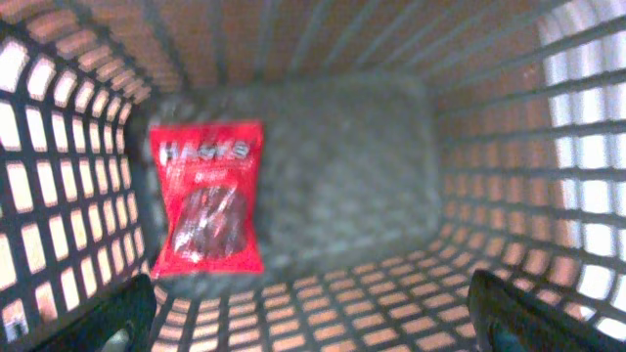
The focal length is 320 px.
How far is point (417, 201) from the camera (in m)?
0.41
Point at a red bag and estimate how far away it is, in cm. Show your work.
Pixel: (205, 154)
Opposite edges: (206, 124), (208, 270)
Apparent size = √((208 - 206)² + (270 - 124)²) = 146 px
Physical size ≈ 15.2 cm
Depth = focal length × physical size / apparent size = 320 × 15.2 / 146 = 33.3 cm
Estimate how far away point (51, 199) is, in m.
0.20
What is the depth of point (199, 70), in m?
0.29
